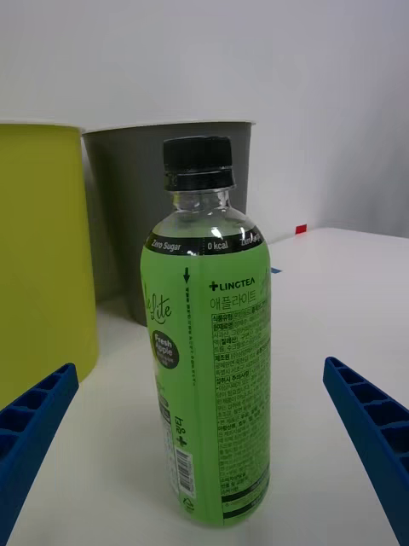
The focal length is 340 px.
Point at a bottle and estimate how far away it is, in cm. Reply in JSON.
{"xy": [208, 341], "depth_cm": 14.4}
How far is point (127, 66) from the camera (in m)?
0.446
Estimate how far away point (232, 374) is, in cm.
15.2
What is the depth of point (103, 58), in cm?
42.6
